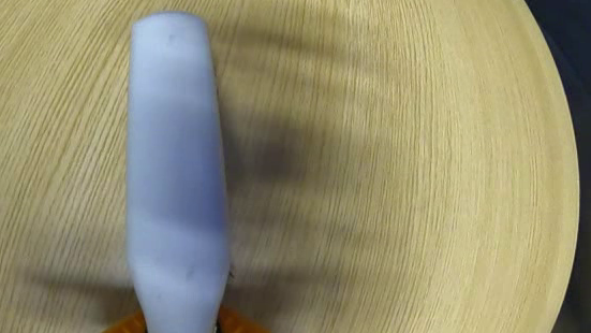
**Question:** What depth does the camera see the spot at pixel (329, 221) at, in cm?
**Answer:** 18

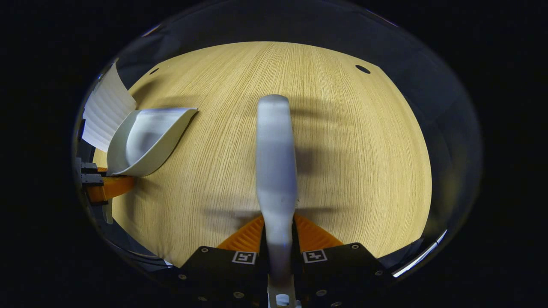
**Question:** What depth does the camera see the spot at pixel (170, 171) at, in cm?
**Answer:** 17

